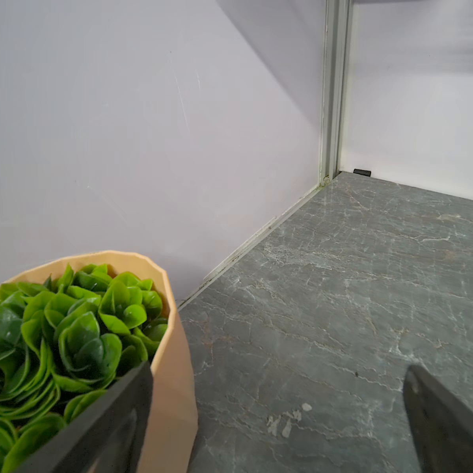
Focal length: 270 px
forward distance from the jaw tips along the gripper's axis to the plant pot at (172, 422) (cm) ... 2.7
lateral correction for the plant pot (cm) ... left: 5.3
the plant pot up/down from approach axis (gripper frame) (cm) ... down: 6.6
